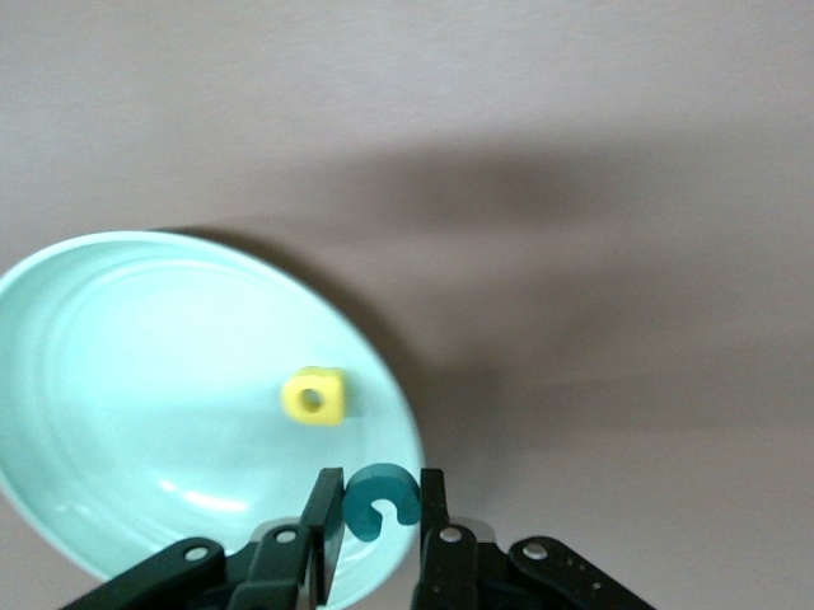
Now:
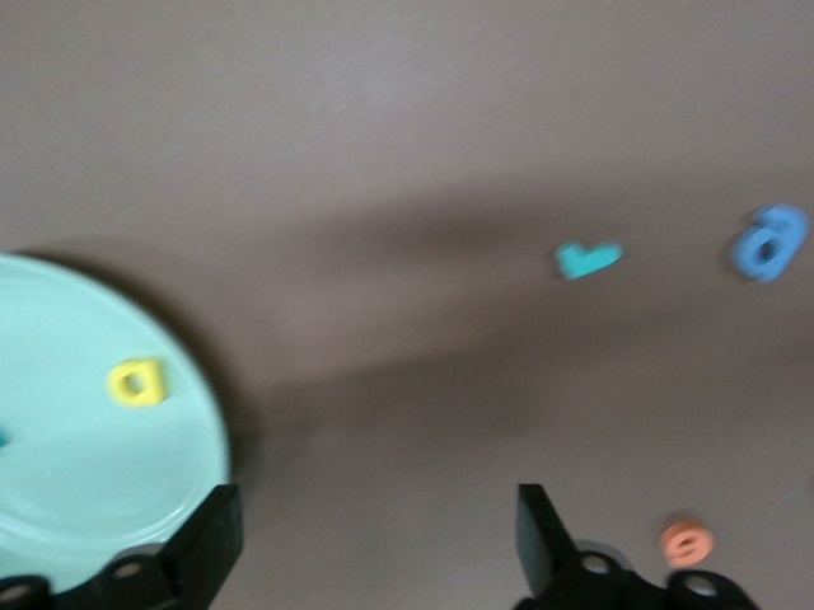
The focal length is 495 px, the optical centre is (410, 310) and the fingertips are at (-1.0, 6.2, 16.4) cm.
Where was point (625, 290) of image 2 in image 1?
out of view
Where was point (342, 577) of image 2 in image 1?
out of view
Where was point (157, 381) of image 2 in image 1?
[341, 400]
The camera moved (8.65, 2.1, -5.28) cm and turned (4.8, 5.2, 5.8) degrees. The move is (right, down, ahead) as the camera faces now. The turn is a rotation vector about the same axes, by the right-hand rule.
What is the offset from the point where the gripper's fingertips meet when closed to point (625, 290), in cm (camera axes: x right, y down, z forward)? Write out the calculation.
Same point in image 1: out of view, so can't triangulate
Estimated depth ≈ 24.6 cm
Right of the camera = (x − centre x) × depth ÷ focal length = (625 − 410) × 24.6 ÷ 495 = 10.7 cm
Down from the camera = (y − centre y) × depth ÷ focal length = (290 − 310) × 24.6 ÷ 495 = -1.0 cm
Offset = (right, down, depth) − fingertips = (10.7, -1.0, 24.6) − (-1.0, 6.2, 16.4) = (11.7, -7.2, 8.2) cm
Would the fingertips close on that exact spot? no
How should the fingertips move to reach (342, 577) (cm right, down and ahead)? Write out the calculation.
Same point in image 1: out of view, so can't triangulate
Estimated depth ≈ 29.9 cm
Right of the camera ≈ -4.2 cm
Down from the camera ≈ 16.3 cm
Offset = (right, down, depth) − fingertips = (-4.2, 16.3, 29.9) − (-1.0, 6.2, 16.4) = (-3.2, 10.1, 13.5) cm
Would the fingertips close on that exact spot? no
